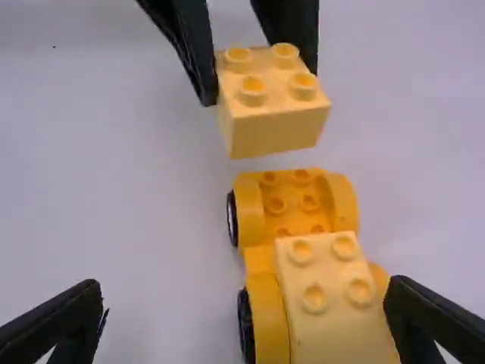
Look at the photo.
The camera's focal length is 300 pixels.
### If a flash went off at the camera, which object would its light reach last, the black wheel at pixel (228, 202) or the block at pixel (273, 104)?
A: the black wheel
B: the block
A

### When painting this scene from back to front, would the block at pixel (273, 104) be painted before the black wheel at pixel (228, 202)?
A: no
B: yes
A

